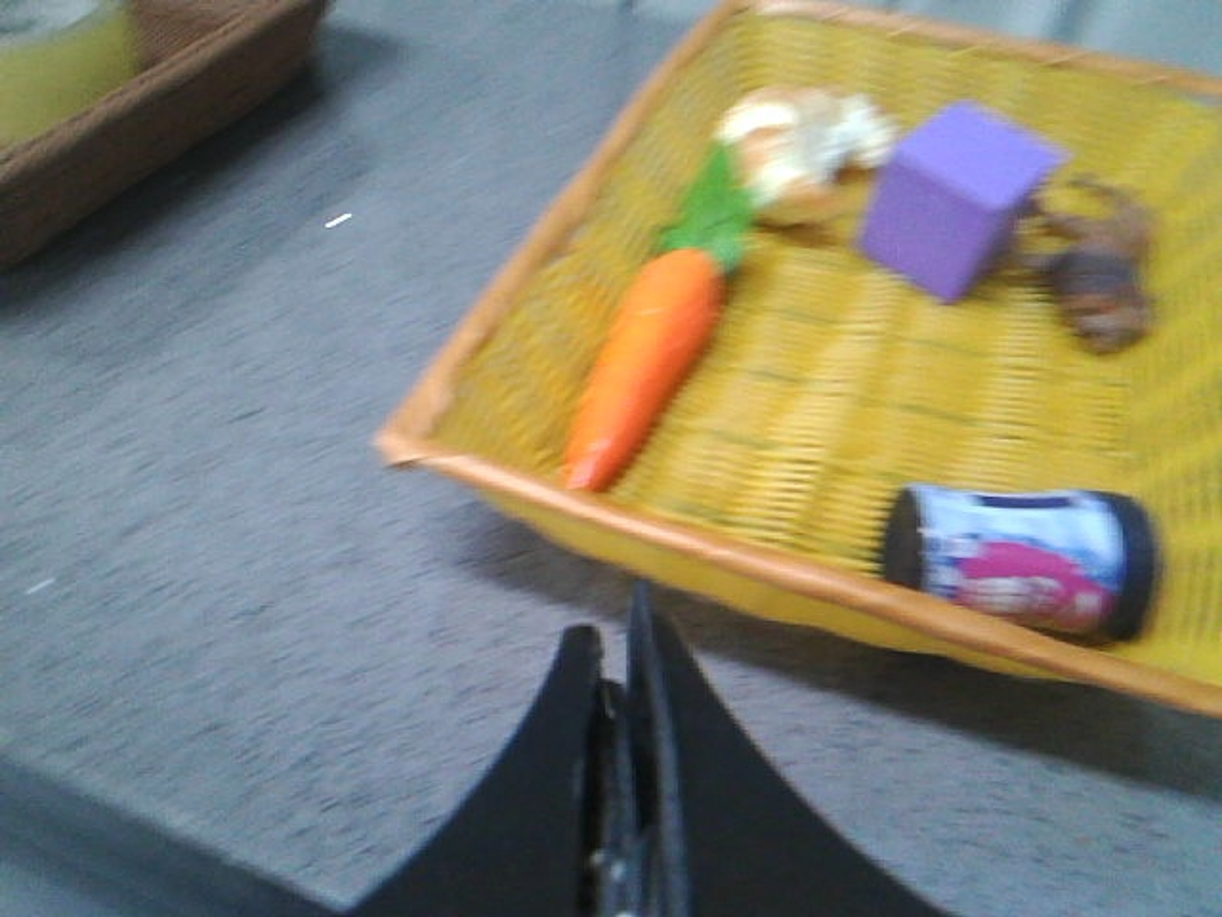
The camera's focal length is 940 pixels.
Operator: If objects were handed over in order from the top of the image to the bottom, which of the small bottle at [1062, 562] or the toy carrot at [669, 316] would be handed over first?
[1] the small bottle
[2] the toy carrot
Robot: 2
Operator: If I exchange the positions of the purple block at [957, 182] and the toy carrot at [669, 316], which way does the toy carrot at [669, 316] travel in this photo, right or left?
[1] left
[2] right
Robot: 2
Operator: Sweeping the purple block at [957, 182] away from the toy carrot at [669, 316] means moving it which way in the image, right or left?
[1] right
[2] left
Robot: 1
